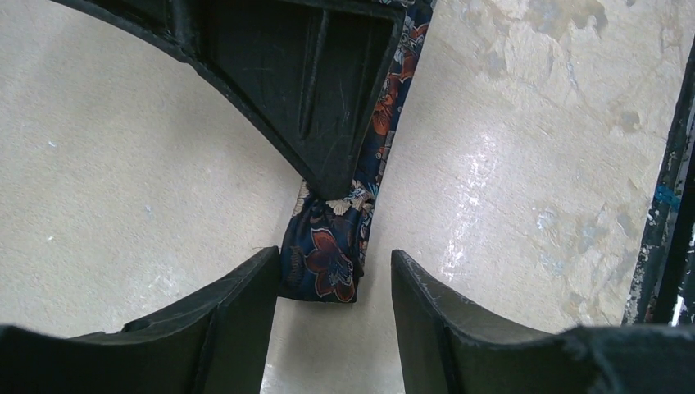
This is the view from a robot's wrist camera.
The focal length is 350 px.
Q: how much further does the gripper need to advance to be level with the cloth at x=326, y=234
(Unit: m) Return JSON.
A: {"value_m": 0.008}
